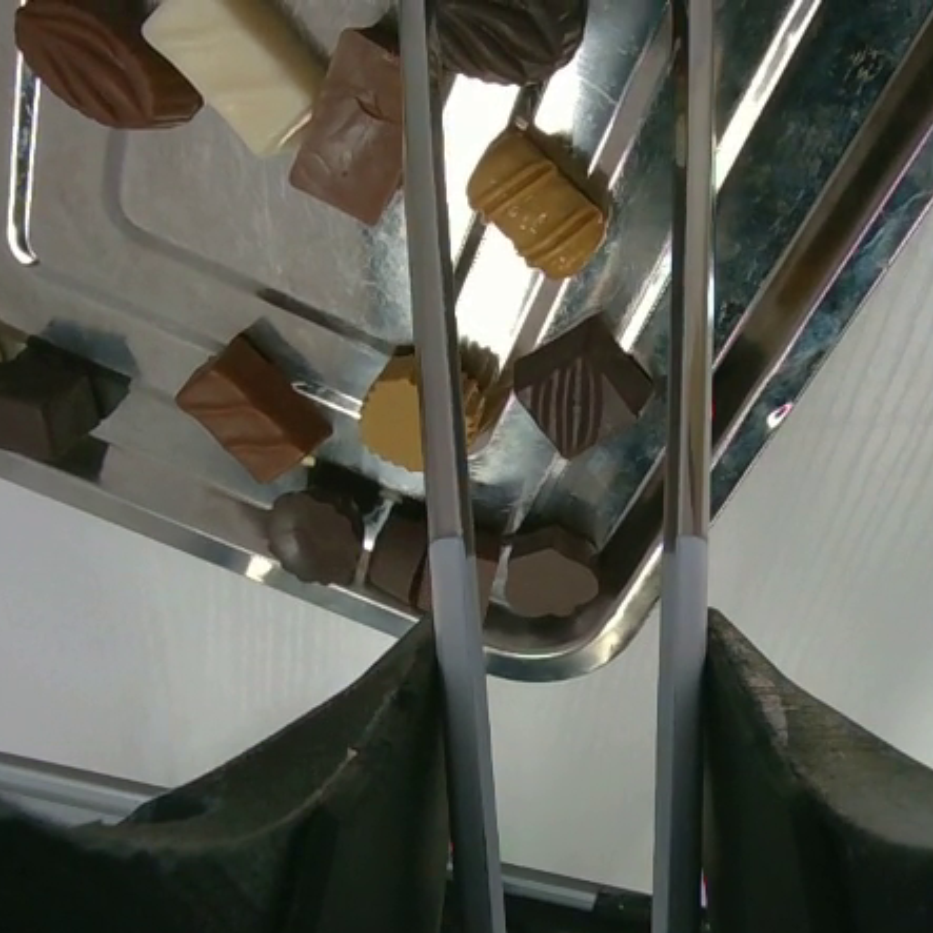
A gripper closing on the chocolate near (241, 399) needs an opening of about 3 cm.
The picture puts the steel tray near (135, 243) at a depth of 23 cm.
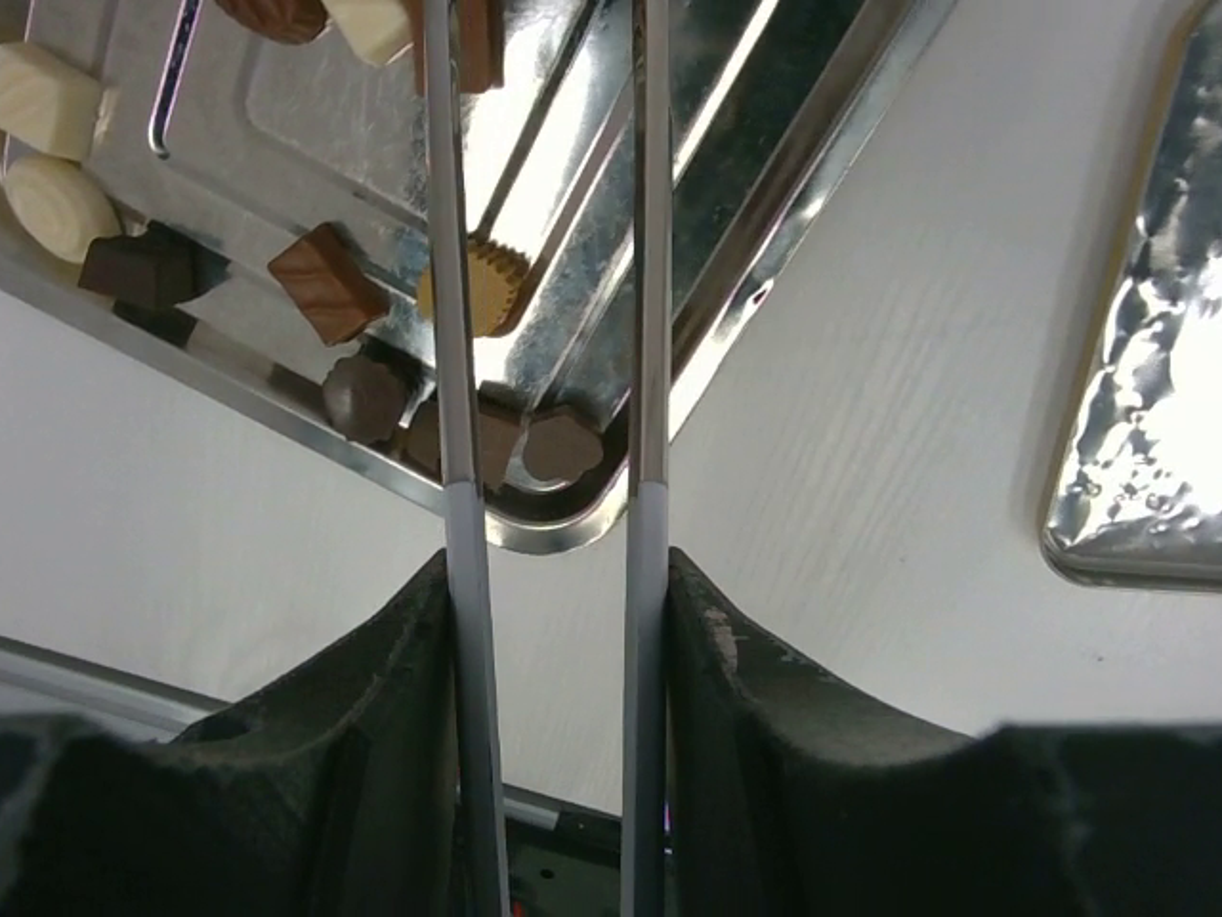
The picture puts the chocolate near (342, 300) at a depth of 26 cm.
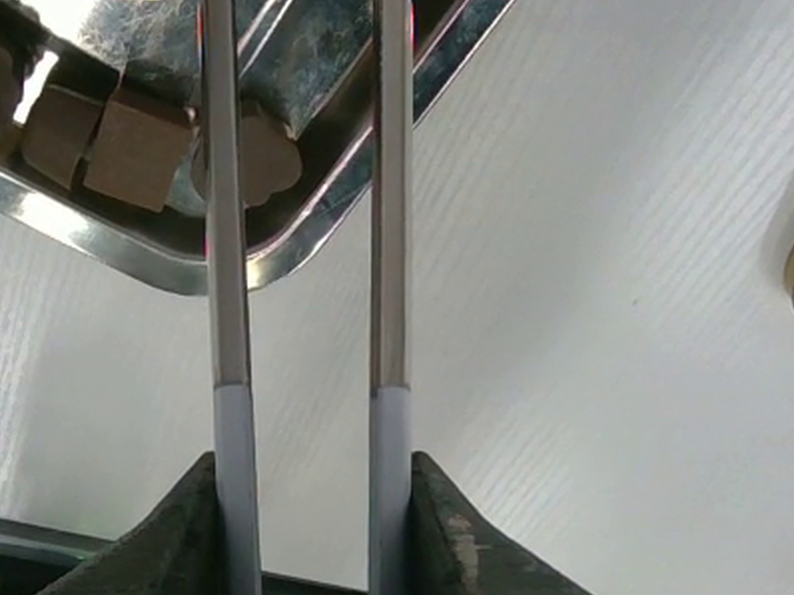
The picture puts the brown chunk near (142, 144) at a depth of 20 cm.
